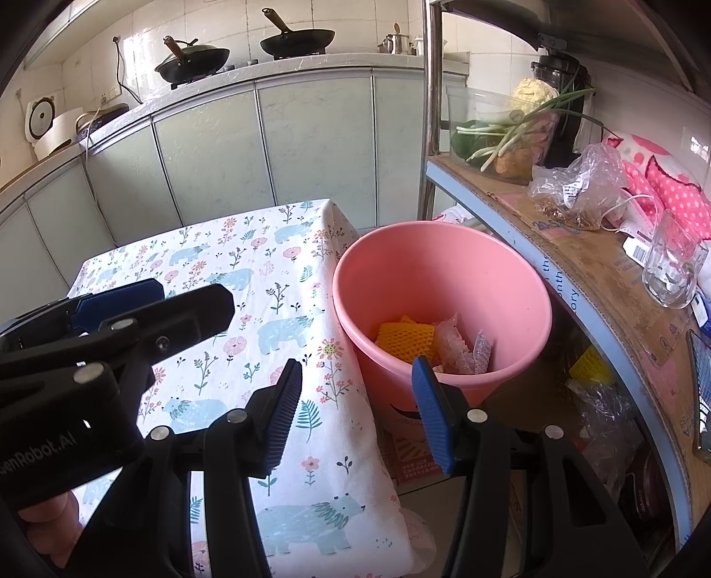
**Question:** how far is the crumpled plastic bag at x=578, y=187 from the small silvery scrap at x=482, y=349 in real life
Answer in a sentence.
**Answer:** The crumpled plastic bag at x=578, y=187 lies at a distance from the small silvery scrap at x=482, y=349 of about 24.1 cm.

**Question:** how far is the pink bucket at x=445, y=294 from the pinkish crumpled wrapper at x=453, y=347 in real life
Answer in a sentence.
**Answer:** The pink bucket at x=445, y=294 lies at a distance from the pinkish crumpled wrapper at x=453, y=347 of about 7.8 cm.

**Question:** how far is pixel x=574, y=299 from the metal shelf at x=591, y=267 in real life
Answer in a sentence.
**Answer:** Pixel x=574, y=299 lies at a distance from the metal shelf at x=591, y=267 of about 4.2 cm.

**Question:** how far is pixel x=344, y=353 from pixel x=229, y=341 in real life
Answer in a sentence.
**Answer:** Pixel x=344, y=353 lies at a distance from pixel x=229, y=341 of about 10.9 cm.

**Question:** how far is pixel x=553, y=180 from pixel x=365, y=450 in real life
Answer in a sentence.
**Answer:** Pixel x=553, y=180 lies at a distance from pixel x=365, y=450 of about 35.8 cm.

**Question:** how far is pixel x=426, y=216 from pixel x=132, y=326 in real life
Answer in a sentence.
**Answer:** Pixel x=426, y=216 lies at a distance from pixel x=132, y=326 of about 62.6 cm.

